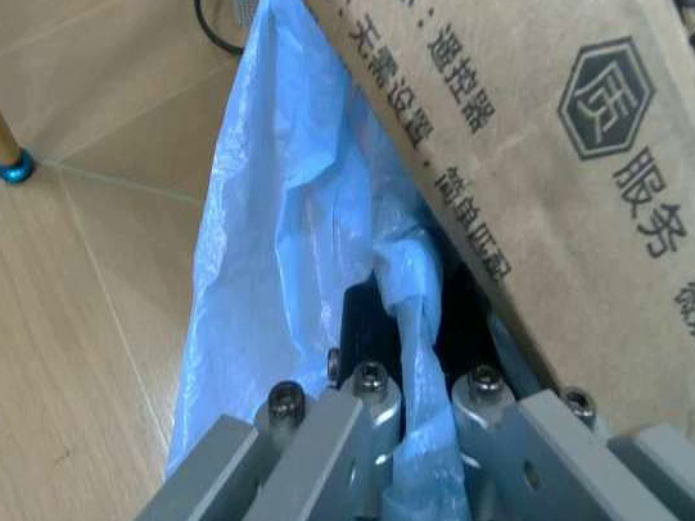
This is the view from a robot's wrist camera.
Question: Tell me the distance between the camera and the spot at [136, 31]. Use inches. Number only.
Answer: 20.4

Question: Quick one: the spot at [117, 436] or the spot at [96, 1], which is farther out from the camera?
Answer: spot at [96, 1]

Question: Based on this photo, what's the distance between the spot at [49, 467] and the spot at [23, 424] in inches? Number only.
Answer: 1.6

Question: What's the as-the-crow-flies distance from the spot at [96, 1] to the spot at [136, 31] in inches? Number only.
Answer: 2.4

